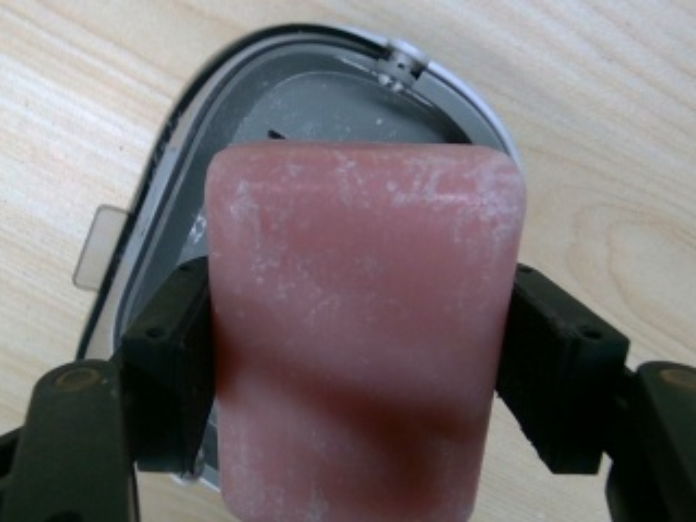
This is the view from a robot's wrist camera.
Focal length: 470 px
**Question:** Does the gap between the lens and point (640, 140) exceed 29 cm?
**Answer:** no

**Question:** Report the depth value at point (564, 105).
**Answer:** 6.1 in

